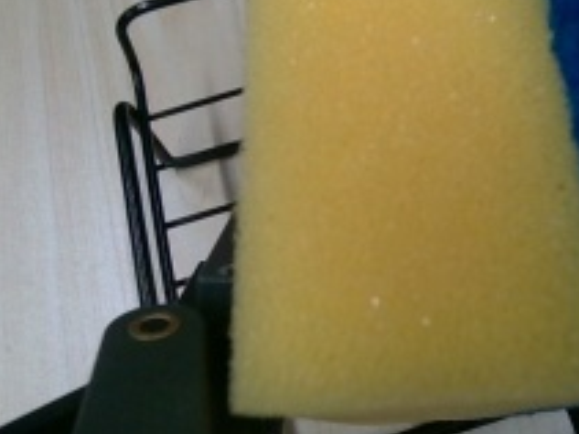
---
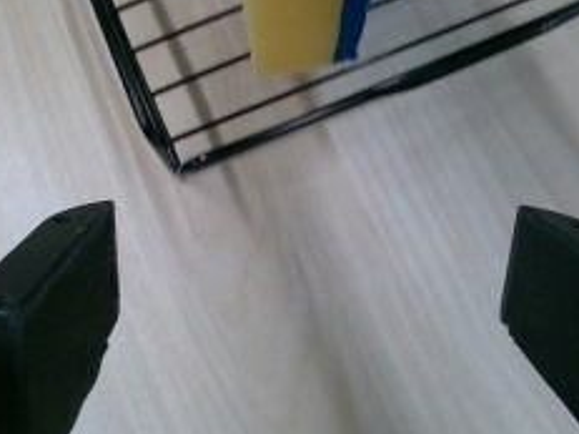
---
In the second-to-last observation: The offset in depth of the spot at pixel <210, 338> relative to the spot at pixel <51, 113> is -15.1 centimeters.
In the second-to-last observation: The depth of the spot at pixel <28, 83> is 23.5 centimeters.
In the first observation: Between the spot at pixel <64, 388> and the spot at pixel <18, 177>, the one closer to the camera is the spot at pixel <64, 388>.
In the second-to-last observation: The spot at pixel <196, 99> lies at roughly 22.1 centimeters from the camera.
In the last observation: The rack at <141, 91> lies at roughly 16.8 centimeters from the camera.
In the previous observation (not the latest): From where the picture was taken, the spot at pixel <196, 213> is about 20.5 centimeters away.
